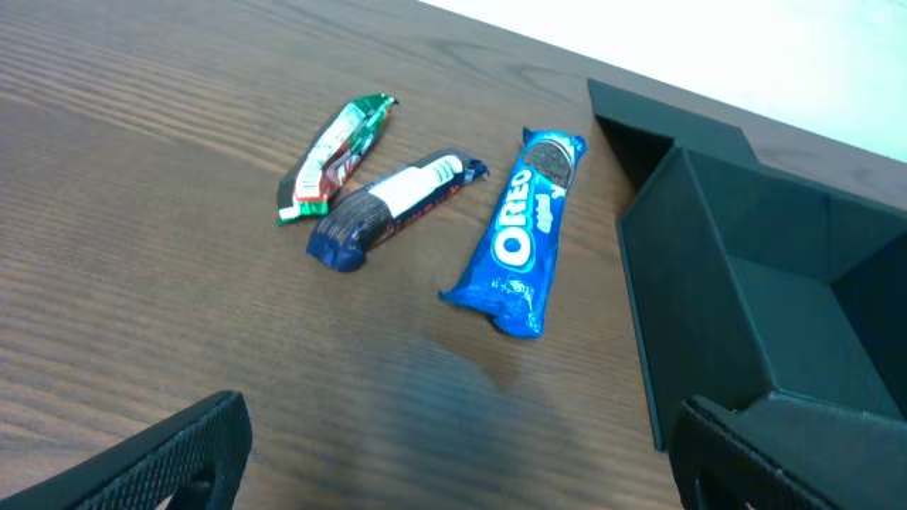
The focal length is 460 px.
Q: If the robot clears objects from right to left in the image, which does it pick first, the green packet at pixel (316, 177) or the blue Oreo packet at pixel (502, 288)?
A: the blue Oreo packet
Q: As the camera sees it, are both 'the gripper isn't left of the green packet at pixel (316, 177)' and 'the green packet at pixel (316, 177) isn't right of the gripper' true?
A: yes
